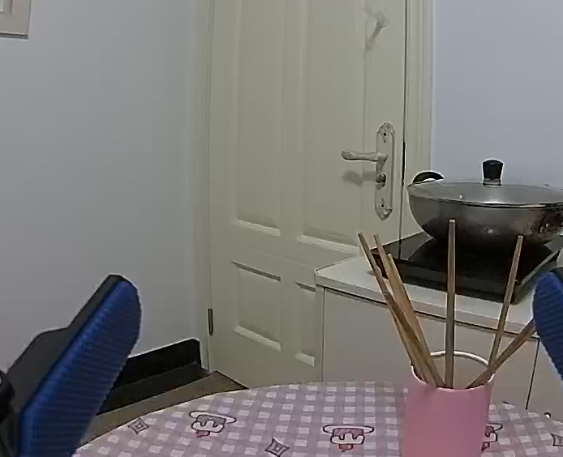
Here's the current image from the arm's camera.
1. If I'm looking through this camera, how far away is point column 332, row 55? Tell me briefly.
The camera is 1.39 meters from point column 332, row 55.
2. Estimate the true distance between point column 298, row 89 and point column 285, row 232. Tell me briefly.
Approximately 0.46 meters.
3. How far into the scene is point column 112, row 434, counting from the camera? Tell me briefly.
Somewhere near 0.50 meters.
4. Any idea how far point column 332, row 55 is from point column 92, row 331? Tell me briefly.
About 1.40 meters, straight-line.
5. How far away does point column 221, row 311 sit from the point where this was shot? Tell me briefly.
Around 1.94 meters.
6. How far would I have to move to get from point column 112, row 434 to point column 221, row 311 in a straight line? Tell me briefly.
Close to 1.44 meters.
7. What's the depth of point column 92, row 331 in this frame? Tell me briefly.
Depth: 0.10 meters.
